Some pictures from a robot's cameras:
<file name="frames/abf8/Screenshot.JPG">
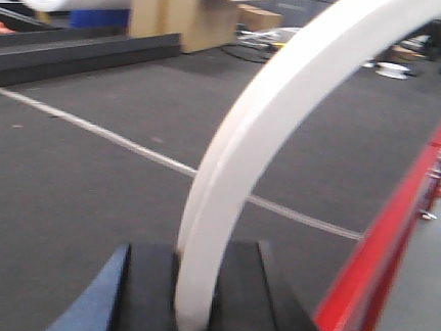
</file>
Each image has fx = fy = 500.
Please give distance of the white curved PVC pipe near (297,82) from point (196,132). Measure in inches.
approximately 40.6 inches

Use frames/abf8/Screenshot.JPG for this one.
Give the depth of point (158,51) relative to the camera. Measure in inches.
approximately 65.6 inches

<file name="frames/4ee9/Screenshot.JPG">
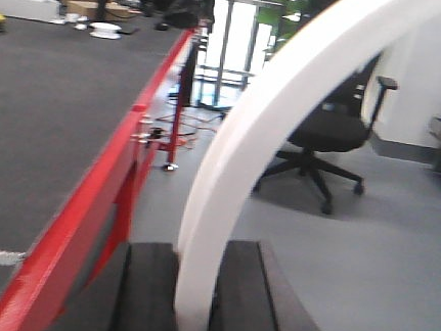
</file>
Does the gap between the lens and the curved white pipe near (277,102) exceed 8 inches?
no

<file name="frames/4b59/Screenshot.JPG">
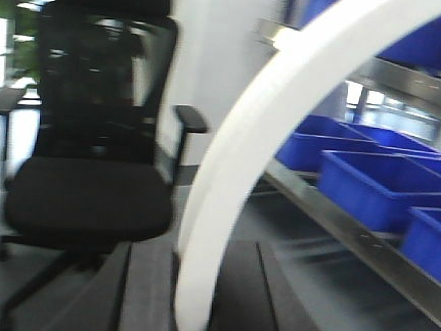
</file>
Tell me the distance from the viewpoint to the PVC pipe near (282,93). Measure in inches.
approximately 3.3 inches

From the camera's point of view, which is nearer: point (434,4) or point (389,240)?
point (434,4)

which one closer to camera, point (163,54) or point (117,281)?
point (117,281)

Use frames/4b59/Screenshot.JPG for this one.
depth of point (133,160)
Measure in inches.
approximately 70.6 inches

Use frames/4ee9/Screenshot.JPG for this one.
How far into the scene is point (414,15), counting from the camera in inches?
approximately 3.3 inches

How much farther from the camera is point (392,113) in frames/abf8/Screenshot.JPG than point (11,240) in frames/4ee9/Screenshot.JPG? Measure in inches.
35.0 inches

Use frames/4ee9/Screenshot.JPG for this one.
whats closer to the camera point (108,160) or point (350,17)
point (350,17)

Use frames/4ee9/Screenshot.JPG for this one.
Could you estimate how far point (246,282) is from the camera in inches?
approximately 3.7 inches

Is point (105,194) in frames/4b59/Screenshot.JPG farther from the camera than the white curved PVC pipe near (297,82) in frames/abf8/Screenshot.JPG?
yes

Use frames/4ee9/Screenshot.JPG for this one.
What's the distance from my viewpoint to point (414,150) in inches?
approximately 118.1 inches

